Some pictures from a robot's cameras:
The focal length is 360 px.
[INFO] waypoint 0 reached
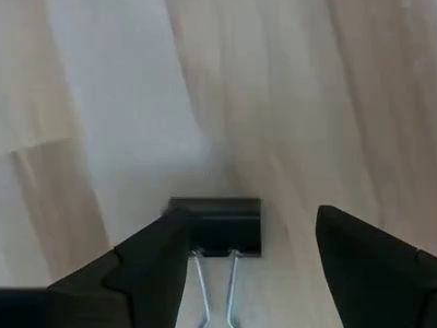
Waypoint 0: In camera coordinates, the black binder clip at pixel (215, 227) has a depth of 12 cm.
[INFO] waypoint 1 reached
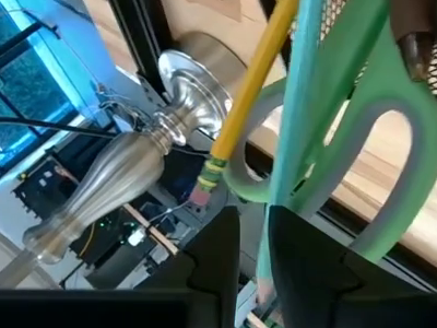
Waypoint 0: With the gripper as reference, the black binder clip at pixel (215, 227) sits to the left.
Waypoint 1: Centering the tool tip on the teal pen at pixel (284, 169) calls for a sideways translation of 1 cm to the right.
